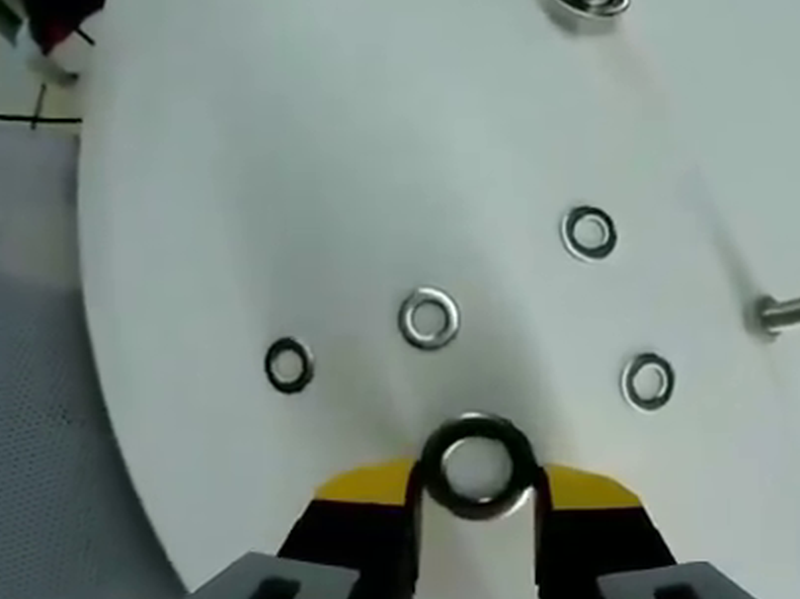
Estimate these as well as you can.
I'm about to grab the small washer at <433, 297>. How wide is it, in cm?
Roughly 1.9cm
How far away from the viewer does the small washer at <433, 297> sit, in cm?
Roughly 13.4cm
